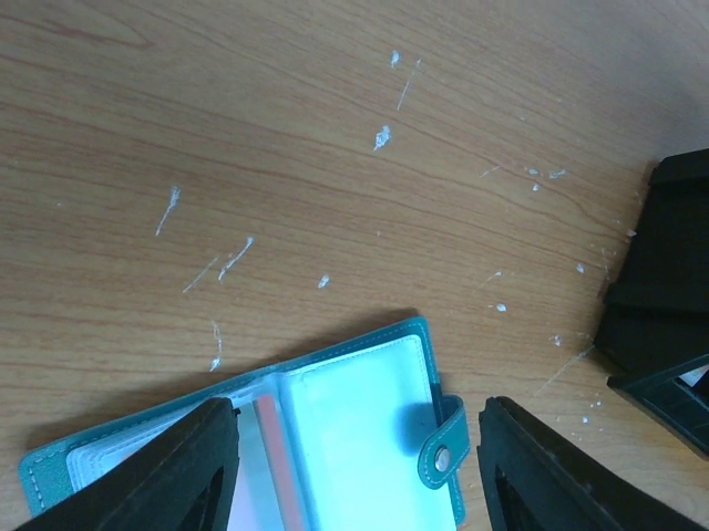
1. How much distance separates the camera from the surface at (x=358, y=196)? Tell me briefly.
In camera coordinates, the surface at (x=358, y=196) has a depth of 7.5 inches.
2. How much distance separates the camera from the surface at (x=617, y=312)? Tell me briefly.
In camera coordinates, the surface at (x=617, y=312) has a depth of 10.3 inches.
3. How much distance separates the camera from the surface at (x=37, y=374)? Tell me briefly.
In camera coordinates, the surface at (x=37, y=374) has a depth of 5.4 inches.
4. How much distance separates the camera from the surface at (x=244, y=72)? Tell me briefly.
In camera coordinates, the surface at (x=244, y=72) has a depth of 6.6 inches.
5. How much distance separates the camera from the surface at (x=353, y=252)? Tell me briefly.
In camera coordinates, the surface at (x=353, y=252) has a depth of 7.5 inches.
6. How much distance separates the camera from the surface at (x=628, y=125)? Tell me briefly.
In camera coordinates, the surface at (x=628, y=125) has a depth of 11.1 inches.
